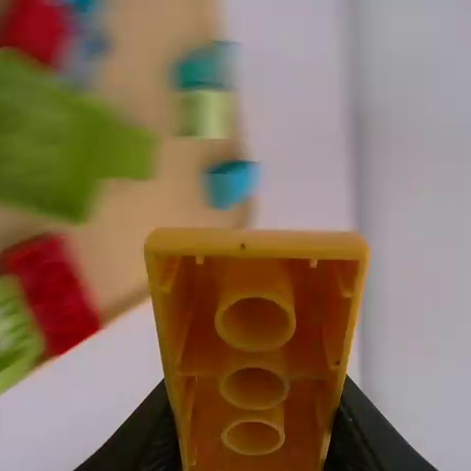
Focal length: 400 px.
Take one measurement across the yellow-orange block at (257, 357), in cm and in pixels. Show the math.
True span ≈ 3.3 cm
Endpoints: (161, 356), (348, 358)
Apparent span = √((348 − 161)² + (358 − 356)²) = 187 px
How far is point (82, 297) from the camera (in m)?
0.228
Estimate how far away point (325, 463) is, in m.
0.084
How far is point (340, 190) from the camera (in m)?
0.455
